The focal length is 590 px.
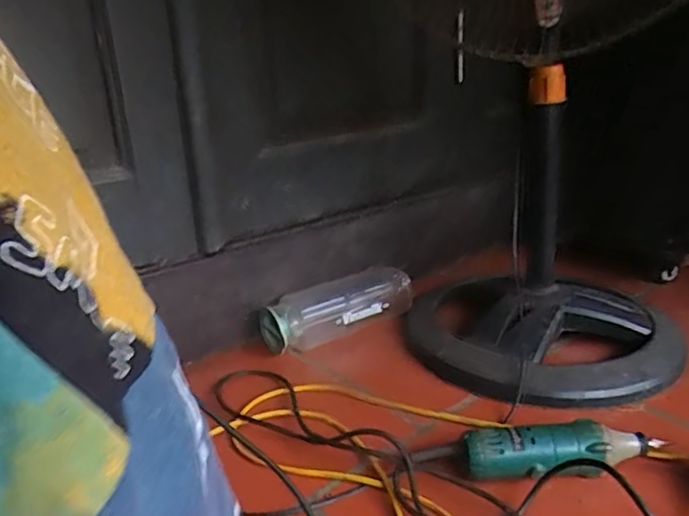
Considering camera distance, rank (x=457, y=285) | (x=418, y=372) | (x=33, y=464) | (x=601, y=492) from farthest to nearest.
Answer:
(x=457, y=285) → (x=418, y=372) → (x=601, y=492) → (x=33, y=464)

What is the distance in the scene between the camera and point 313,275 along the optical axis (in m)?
0.957

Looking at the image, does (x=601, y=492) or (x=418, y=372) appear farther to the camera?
(x=418, y=372)

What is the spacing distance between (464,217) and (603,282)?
0.916 feet

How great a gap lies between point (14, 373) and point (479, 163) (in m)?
1.064

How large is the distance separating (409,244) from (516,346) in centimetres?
40.4

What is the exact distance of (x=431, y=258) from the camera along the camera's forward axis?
3.898 feet

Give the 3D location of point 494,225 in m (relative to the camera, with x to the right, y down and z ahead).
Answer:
(0.285, -0.062, 1.129)

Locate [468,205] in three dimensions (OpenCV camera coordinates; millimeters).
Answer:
(240, -103, 1148)

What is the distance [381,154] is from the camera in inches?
43.49

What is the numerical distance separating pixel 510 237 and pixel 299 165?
1.385 ft

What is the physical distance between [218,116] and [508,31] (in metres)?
0.477

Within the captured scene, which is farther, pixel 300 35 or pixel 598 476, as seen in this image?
pixel 300 35

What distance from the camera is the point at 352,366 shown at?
0.899 m

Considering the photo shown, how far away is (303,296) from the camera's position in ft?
3.036

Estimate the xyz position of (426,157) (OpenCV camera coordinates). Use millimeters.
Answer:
(157, -193, 1132)

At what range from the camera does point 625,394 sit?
75.2 centimetres

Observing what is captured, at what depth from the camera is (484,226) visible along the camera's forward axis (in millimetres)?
1161

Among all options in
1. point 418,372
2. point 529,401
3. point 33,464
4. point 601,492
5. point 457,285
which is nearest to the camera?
point 33,464

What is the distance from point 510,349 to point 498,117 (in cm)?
43.3

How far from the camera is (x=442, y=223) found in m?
1.178

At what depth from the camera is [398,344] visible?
92.0 centimetres

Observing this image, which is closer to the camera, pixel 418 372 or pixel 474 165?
pixel 418 372
